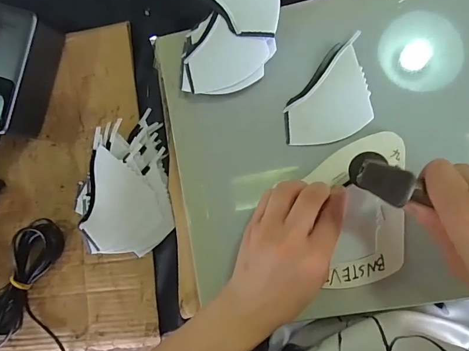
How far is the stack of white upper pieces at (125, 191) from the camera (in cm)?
35.0
